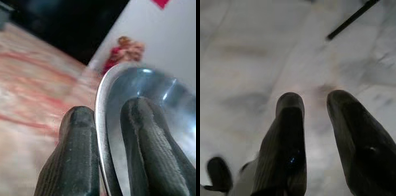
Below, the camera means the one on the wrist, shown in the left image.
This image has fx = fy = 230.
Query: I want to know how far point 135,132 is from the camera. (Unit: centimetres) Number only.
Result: 7.6
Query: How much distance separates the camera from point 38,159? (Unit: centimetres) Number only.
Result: 29.1
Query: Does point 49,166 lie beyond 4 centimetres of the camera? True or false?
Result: True
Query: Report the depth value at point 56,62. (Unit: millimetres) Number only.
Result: 815
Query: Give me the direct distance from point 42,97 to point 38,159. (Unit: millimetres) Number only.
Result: 191
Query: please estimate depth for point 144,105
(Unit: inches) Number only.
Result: 3.6
